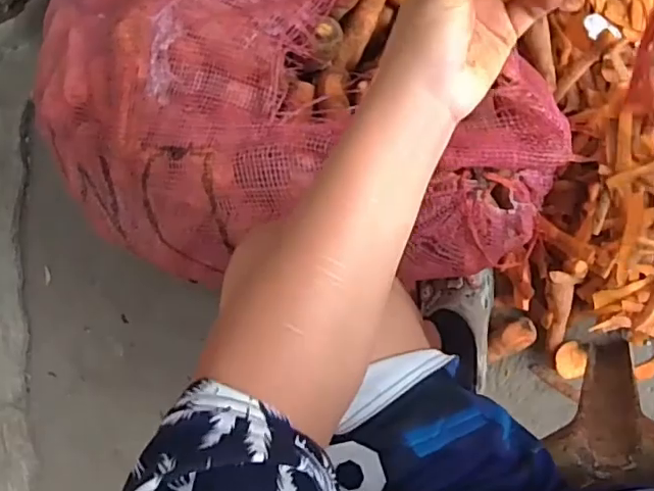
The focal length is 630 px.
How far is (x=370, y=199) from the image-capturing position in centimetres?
31.3

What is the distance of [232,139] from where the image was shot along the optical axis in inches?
26.96

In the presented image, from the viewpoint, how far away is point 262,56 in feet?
2.224

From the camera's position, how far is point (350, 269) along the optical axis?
31.6 cm

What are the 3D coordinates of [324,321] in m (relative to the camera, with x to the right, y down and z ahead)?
(-0.002, 0.037, 0.313)

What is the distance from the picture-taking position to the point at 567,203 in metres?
0.706

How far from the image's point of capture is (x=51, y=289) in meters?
1.216

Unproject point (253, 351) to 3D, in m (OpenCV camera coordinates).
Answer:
(-0.038, 0.052, 0.310)

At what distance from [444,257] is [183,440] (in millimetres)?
472

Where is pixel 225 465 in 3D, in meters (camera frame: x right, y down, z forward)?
(-0.047, 0.092, 0.253)

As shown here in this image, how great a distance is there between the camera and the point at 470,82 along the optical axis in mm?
316

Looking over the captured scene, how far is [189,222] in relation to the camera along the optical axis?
2.340 feet

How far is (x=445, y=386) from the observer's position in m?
0.396
